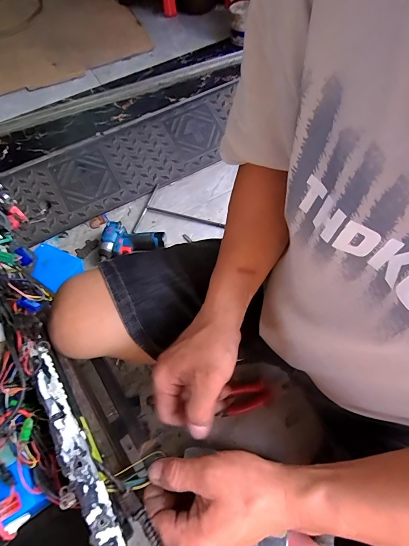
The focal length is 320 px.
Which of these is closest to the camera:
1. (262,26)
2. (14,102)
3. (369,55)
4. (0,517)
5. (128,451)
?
(369,55)

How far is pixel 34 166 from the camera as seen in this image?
1.03m

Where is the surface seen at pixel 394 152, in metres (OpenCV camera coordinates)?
(0.117, -0.074, 0.196)

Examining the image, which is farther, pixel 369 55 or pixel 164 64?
pixel 164 64

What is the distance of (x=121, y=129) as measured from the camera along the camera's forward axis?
3.530ft

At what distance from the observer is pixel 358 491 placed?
0.26 m

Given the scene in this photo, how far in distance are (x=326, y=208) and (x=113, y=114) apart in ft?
3.56

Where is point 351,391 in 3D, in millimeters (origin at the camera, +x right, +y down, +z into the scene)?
(157, 126, 340)

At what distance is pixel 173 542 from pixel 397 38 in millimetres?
386

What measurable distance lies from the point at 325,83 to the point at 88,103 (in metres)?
1.17

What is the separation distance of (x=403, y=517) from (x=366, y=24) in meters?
0.34

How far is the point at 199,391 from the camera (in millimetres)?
296

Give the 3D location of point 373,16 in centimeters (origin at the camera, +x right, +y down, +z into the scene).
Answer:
(9.6, -14.6, 18.1)

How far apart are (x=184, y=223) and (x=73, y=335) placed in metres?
0.66

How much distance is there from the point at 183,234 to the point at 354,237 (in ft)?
2.41

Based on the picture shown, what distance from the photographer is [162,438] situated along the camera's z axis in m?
0.70

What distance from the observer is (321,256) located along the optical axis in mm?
288

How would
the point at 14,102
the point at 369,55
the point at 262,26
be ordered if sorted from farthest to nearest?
the point at 14,102, the point at 262,26, the point at 369,55

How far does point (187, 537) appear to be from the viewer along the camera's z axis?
0.26m

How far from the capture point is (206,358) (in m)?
0.31

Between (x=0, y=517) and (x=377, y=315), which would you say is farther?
(x=0, y=517)

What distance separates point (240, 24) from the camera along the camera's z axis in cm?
121.0

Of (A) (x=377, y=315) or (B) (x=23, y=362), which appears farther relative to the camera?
(B) (x=23, y=362)
